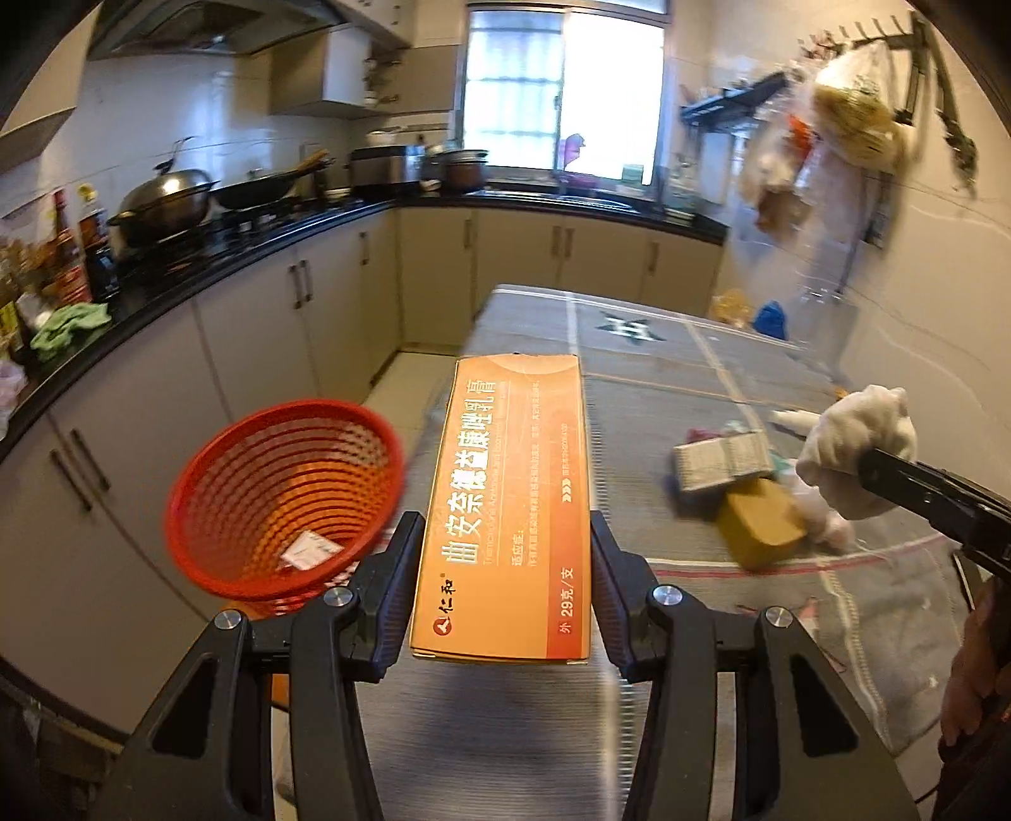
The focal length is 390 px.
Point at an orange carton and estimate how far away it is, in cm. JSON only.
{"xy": [503, 577], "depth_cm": 9.3}
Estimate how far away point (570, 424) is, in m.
0.12
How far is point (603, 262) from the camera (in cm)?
150.6
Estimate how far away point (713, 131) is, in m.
1.24
